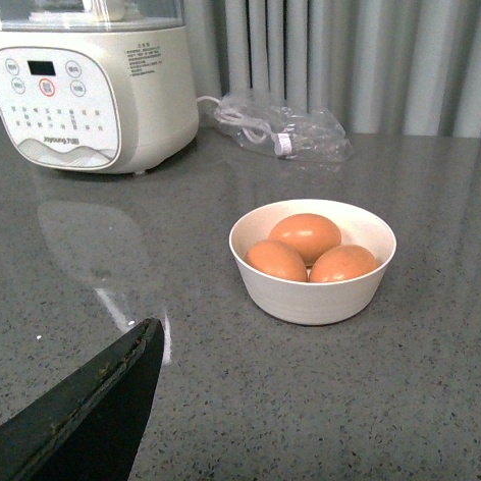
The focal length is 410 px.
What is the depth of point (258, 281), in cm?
25.9
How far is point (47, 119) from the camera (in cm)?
44.6
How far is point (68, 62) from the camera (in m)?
0.41
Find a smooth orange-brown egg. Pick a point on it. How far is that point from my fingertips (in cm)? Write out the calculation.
Where the fingertips would meet: at (320, 332), depth ≈ 10.0 cm
Smooth orange-brown egg: at (344, 262), depth ≈ 26.7 cm
Ahead = object depth - fingertip depth = 26.7 - 10.0 = 16.7 cm
Right of the fingertips ≈ 2.9 cm
Down from the fingertips ≈ -0.9 cm
Total distance = √(ahead² + right² + down²) = √(16.7² + 2.9² + (-0.9)²) = 17.0 cm
